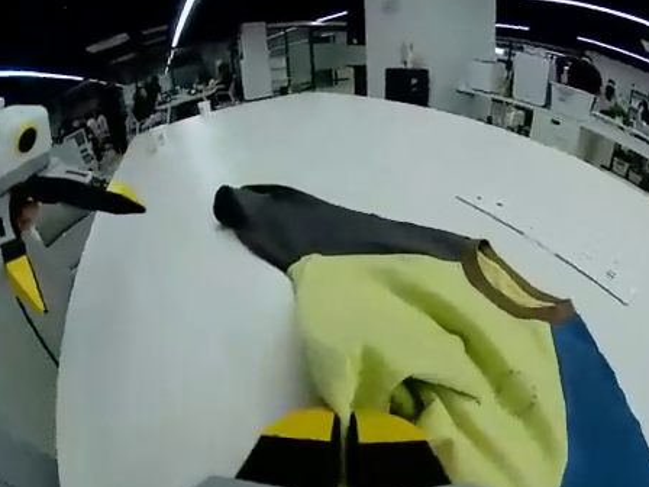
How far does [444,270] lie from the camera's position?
28.7cm

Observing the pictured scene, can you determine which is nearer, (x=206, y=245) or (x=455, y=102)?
(x=206, y=245)

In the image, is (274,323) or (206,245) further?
(206,245)

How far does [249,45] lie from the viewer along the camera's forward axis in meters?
4.92

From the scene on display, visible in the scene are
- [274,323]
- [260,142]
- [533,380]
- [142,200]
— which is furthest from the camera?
[260,142]

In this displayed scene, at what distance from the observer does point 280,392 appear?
0.20 meters

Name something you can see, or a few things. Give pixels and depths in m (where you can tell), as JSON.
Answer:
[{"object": "brown collar", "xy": [517, 294], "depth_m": 0.253}, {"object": "white pillar", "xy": [428, 2]}, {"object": "blue template", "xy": [604, 473]}]

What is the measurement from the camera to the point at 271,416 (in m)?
0.18

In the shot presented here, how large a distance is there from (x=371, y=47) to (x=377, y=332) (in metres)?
3.31

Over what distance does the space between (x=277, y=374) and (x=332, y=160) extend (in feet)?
1.56

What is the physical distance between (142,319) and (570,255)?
0.51 meters

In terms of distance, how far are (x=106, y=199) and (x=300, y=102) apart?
1264mm

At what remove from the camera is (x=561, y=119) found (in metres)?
1.49

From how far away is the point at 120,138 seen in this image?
4359mm

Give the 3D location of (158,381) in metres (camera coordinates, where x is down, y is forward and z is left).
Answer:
(0.113, 0.210, 0.141)

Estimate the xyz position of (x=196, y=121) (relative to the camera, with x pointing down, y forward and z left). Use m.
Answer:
(-0.619, 1.351, 0.642)

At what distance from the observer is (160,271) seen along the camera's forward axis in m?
0.34

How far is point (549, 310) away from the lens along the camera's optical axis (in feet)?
0.75
